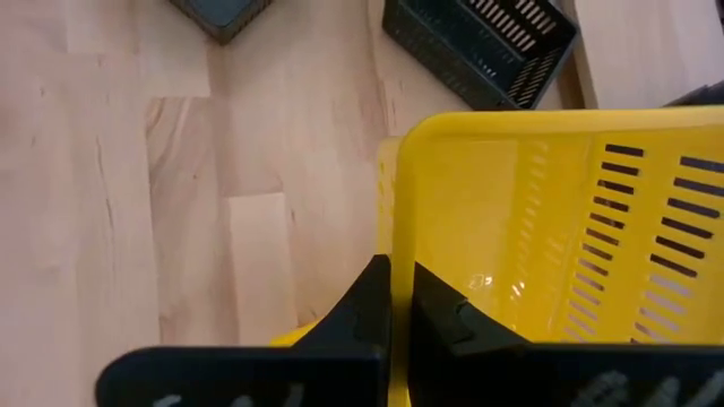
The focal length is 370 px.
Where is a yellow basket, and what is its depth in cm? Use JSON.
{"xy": [557, 207], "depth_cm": 15.0}
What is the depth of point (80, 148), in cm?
24.6
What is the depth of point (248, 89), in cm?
28.4
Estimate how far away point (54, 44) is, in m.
0.25
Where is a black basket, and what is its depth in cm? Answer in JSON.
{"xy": [491, 44], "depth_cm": 35.4}
